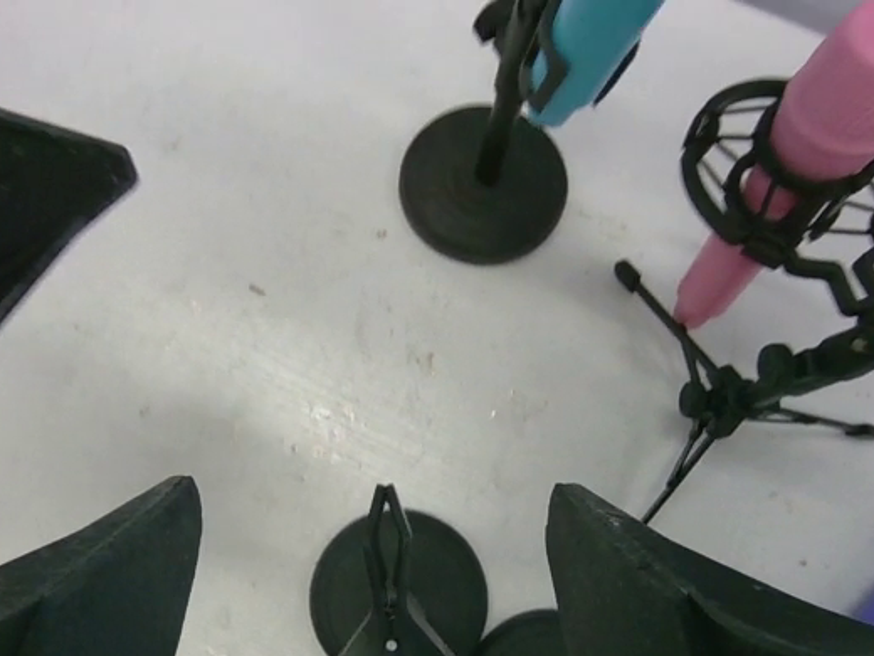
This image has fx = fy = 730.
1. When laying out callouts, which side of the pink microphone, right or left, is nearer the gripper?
left
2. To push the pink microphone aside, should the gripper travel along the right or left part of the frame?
right
